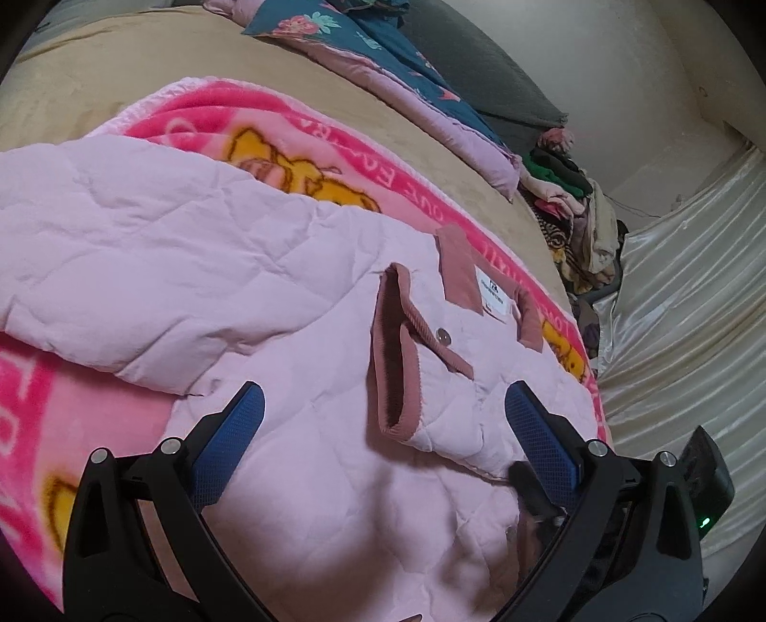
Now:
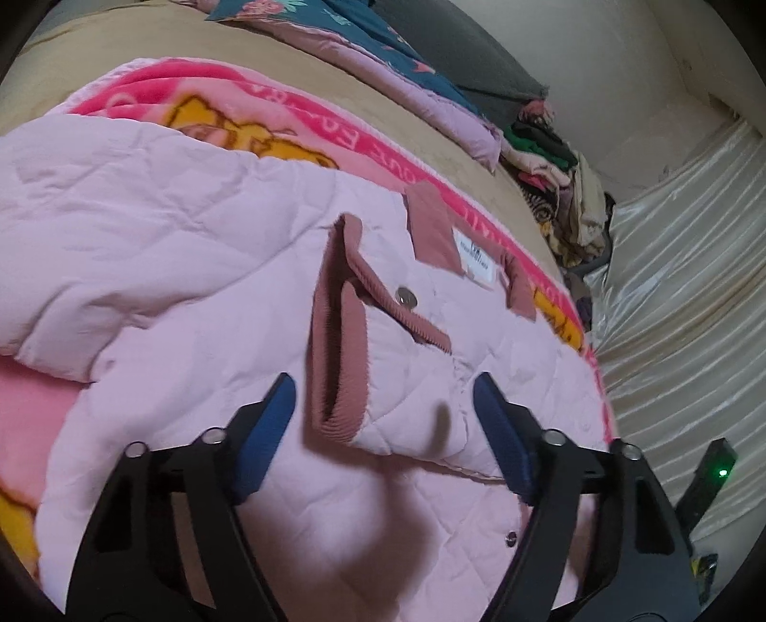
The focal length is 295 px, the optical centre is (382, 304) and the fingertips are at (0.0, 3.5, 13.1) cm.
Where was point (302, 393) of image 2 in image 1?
[365, 406]
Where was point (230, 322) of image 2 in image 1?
[314, 352]
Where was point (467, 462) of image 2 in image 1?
[481, 464]
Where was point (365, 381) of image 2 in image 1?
[419, 399]
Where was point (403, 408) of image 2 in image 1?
[442, 419]
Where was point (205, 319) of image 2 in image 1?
[295, 349]
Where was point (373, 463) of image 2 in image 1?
[411, 461]
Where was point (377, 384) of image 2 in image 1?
[427, 402]
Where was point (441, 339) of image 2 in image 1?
[466, 369]
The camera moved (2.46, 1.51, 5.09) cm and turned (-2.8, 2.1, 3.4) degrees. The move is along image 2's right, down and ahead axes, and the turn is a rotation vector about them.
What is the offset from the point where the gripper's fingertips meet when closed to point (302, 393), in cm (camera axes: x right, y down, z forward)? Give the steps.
Match in image 1: (365, 406)
Lens distortion: small
Without the rotation = (365, 406) rotated by (2.8, -2.1, -3.4) degrees = (360, 391)
Parallax in x = 360 - 302 = 58 px
Pixels from centre = 360 - 382 = -22 px
Depth = (focal length * move right - pixels from centre * move ahead) / parallax = (295 * 2.46 - (-22) * 5.09) / 58 = (725.7 - (-111.98)) / 58 = 837.68 / 58 = 14.4 cm
Right of the camera ≈ -4.1 cm
Down from the camera ≈ 4.6 cm
Offset = (right, down, depth) - fingertips = (-4.1, 4.6, 14.4) - (0.0, 3.5, 13.1) = (-4.1, 1.1, 1.3) cm
If I closed now, would that point be between the fingertips? maybe
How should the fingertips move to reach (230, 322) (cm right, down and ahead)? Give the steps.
Match in image 1: (314, 352)
Lens distortion: too large to triangulate
Estimated depth ≈ 12.5 cm
Right of the camera ≈ -7.1 cm
Down from the camera ≈ 0.9 cm
Offset = (right, down, depth) - fingertips = (-7.1, 0.9, 12.5) - (0.0, 3.5, 13.1) = (-7.1, -2.6, -0.6) cm
If I closed now, would that point be between the fingertips? no
